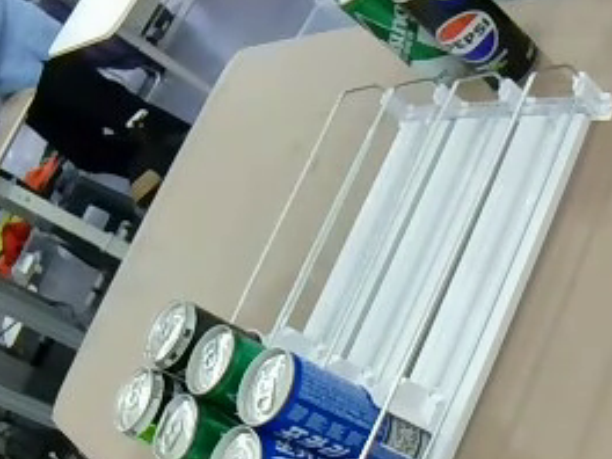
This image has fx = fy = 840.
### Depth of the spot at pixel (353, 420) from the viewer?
It's 517 millimetres away.

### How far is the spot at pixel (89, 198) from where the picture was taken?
I'd estimate 3335 millimetres.

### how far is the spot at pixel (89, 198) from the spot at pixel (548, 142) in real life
roughly 2904 millimetres

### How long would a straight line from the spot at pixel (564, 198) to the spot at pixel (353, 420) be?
Roughly 229 millimetres.

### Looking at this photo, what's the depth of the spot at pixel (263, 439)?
It's roughly 497 millimetres from the lens.

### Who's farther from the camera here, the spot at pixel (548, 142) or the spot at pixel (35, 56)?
the spot at pixel (35, 56)

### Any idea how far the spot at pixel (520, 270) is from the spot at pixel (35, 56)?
Close to 2200 millimetres.

